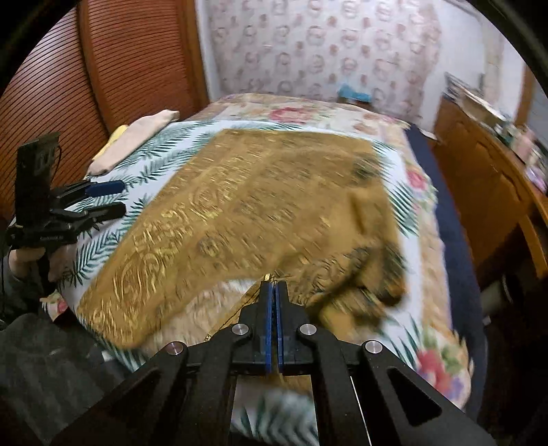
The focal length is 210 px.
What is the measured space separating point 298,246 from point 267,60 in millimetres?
2161

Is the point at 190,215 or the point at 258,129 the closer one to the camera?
the point at 190,215

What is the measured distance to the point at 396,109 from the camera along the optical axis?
1481 millimetres

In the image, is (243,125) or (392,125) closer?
(243,125)

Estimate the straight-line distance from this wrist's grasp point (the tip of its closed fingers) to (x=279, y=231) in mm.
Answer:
94

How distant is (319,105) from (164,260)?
1.39 meters

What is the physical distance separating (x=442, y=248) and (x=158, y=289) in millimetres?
706

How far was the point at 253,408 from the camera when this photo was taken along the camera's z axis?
12.5cm

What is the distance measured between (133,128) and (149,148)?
0.14 m

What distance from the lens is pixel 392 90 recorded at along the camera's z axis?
136.8cm

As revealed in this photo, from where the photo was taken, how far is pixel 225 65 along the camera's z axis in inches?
65.87

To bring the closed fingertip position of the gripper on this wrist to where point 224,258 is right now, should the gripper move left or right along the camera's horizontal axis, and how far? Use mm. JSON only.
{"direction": "left", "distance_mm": 46}

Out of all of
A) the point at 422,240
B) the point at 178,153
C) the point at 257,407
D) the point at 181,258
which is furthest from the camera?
the point at 422,240

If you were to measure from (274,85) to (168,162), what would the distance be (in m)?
1.97

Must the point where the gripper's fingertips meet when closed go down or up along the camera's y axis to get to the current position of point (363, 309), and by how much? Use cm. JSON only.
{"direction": "down", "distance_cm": 2.9}

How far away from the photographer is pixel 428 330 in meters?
0.36

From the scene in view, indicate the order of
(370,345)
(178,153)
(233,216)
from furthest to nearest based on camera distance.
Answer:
(178,153)
(233,216)
(370,345)

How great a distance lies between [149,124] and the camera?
43.3cm

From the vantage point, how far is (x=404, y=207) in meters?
0.25

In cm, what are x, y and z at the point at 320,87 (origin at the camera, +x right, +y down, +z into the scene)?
(46.3, -139.2, 163.7)

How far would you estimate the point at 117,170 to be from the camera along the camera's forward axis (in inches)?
13.79

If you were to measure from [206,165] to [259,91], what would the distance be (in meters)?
2.05

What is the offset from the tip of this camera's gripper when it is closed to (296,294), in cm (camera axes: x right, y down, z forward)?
(1.9, 1.3, 4.0)

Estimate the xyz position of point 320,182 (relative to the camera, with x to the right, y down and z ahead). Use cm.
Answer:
(6.1, -6.5, 25.7)

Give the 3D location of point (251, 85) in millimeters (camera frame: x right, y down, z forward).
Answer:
(-205, -1534, 1805)

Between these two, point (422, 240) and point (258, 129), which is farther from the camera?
point (422, 240)

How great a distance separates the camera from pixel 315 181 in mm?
258
